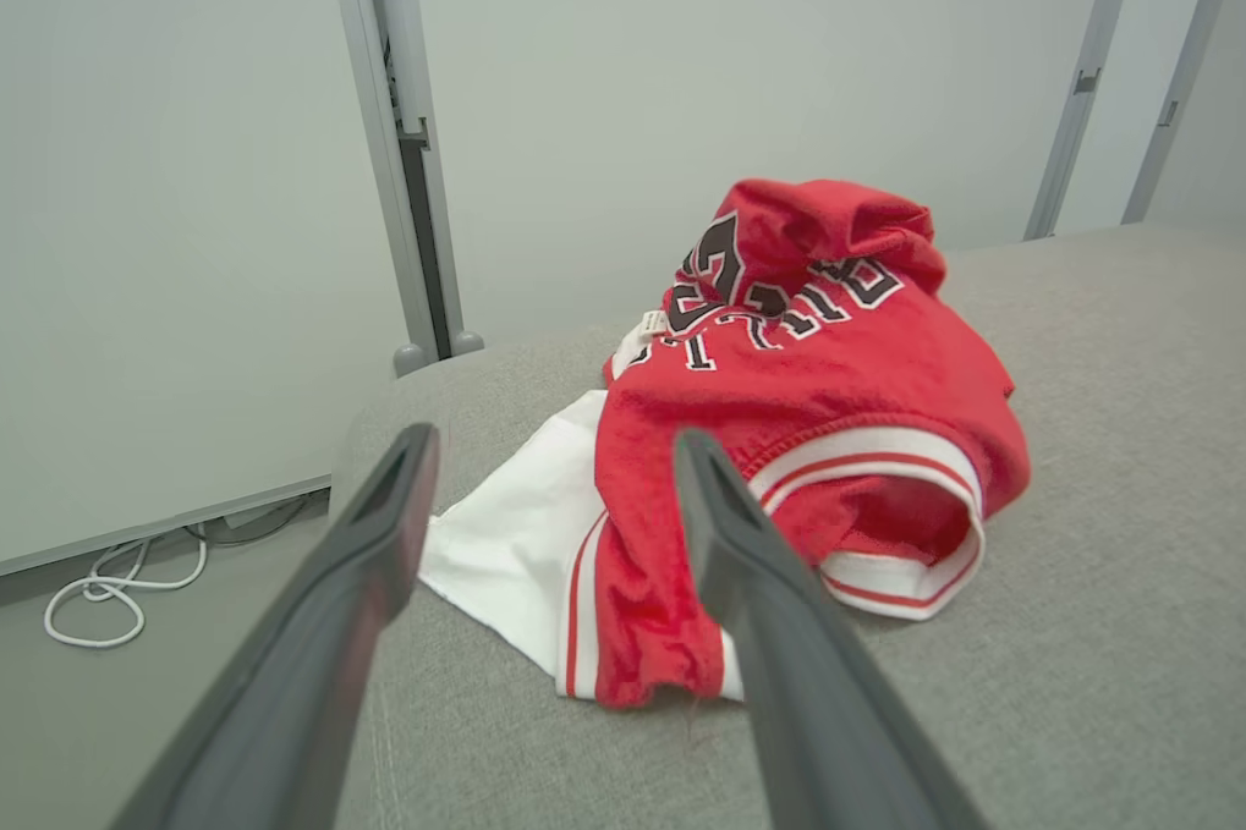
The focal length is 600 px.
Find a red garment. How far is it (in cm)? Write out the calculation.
Location: (813, 358)
Opposite edges: (600, 424), (1021, 490)
Size in pixels = √((1021 - 600)² + (490 - 424)²) = 426 px
True size ≈ 15.5 cm
Distance from the camera = focal length · true size / size in pixels = 600 · 15.5 / 426 = 21.8 cm
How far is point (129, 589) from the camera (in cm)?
75.2
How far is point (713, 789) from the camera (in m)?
0.182
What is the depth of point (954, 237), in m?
0.988
